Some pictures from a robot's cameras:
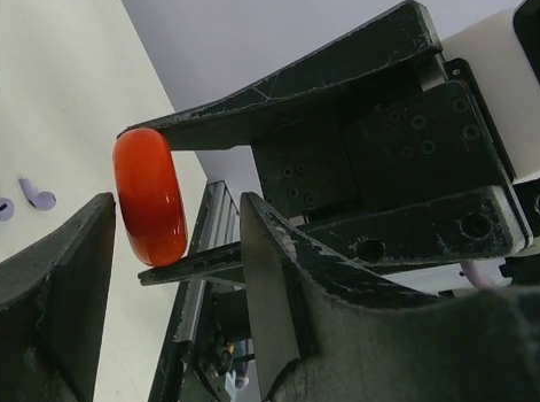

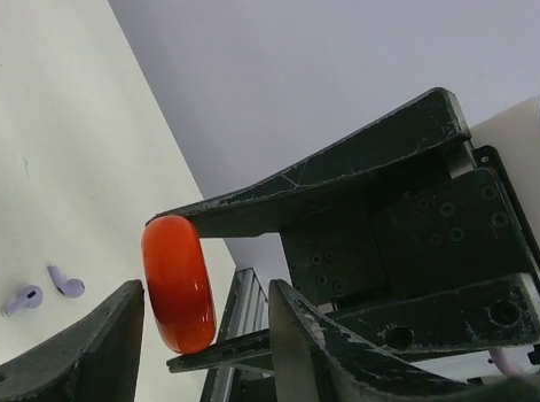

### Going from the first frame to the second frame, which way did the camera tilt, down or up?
up

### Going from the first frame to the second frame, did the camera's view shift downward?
no

